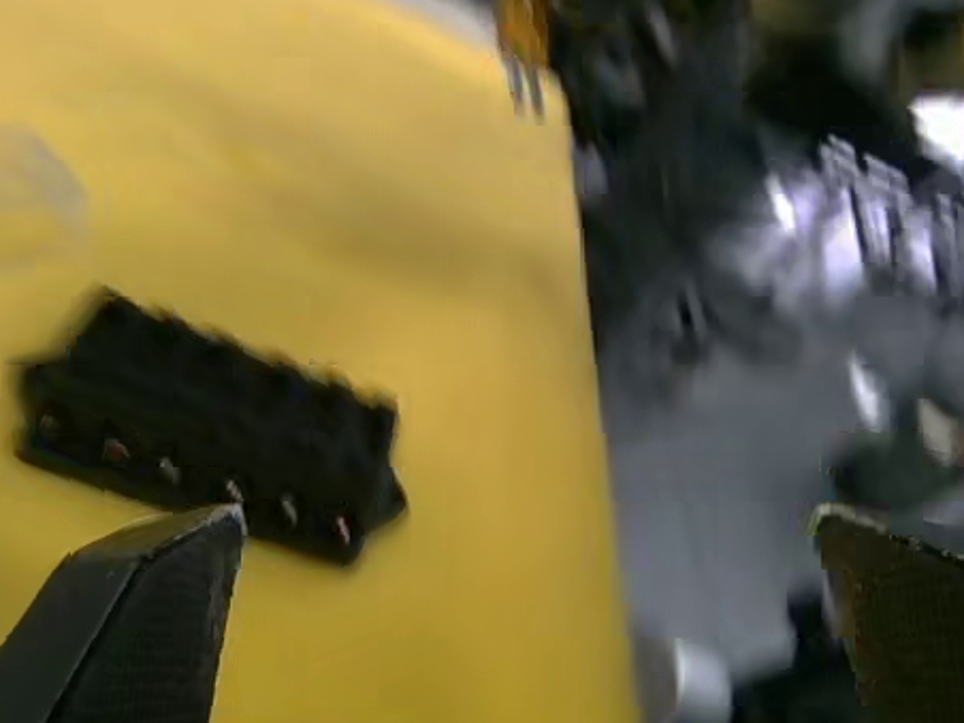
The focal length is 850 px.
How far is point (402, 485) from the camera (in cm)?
24.7
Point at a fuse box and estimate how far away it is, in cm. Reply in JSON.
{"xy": [212, 425], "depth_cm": 20.7}
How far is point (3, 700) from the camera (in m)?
0.06
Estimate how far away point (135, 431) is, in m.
0.20
